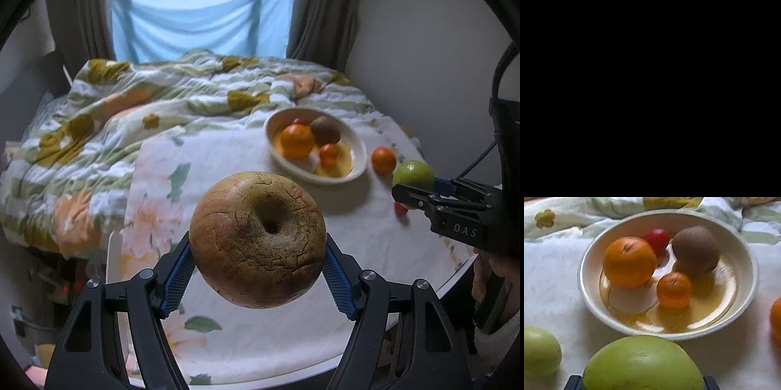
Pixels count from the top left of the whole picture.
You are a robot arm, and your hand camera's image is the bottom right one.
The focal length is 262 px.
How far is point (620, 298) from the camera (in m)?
0.292
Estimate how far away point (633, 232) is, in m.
0.340
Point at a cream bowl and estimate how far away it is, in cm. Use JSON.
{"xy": [754, 281], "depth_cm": 25.2}
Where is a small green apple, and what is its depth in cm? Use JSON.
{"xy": [534, 352], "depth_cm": 22.1}
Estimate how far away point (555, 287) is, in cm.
32.4
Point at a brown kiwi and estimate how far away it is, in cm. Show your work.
Location: (697, 255)
Opposite edges: (675, 256), (720, 248)
Size in the image = √((720 - 675)² + (256 - 248)²) = 46 px
Actual size ≈ 5.2 cm
Depth = focal length × actual size / size in the image = 262 × 5.2 / 46 = 29.6 cm
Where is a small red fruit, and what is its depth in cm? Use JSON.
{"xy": [657, 239], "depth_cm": 31.4}
